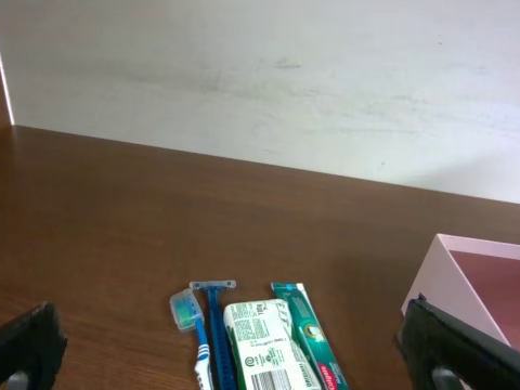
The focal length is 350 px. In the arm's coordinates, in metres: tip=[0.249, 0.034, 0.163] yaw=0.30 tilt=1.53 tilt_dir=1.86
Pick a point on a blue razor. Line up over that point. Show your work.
Blue razor: at (210, 287)
Going straight down, the gripper lands: below the picture
Error right in the picture ≈ -0.005 m
Error up in the picture ≈ 0.193 m
Picture right, in the arm's axes = (cos(yaw), sin(yaw)) = (cos(0.30), sin(0.30)) = (0.955, 0.296)
Picture up, in the arm's axes = (-sin(yaw), cos(yaw)) = (-0.296, 0.955)
Move = error right · picture right + error up · picture up = -0.005 · (0.955, 0.296) + 0.193 · (-0.296, 0.955) = (-0.062, 0.183) m
Goal = tip + move = (0.249, 0.034) + (-0.062, 0.183) = (0.187, 0.217) m
Distance to move = √((-0.062)² + 0.183²) = 0.193 m
Lined up to begin with (within 0.02 m)? 0.193 ≥ 0.02, so no
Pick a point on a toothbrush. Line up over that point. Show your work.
Toothbrush: at (186, 312)
Going straight down, the gripper lands: below the picture
Error right in the picture ≈ -0.025 m
Error up in the picture ≈ 0.157 m
Picture right, in the arm's axes = (cos(yaw), sin(yaw)) = (cos(0.30), sin(0.30)) = (0.955, 0.296)
Picture up, in the arm's axes = (-sin(yaw), cos(yaw)) = (-0.296, 0.955)
Move = error right · picture right + error up · picture up = -0.025 · (0.955, 0.296) + 0.157 · (-0.296, 0.955) = (-0.070, 0.143) m
Goal = tip + move = (0.249, 0.034) + (-0.070, 0.143) = (0.179, 0.177) m
Distance to move = √((-0.070)² + 0.143²) = 0.159 m
Lined up to begin with (within 0.02 m)? 0.159 ≥ 0.02, so no
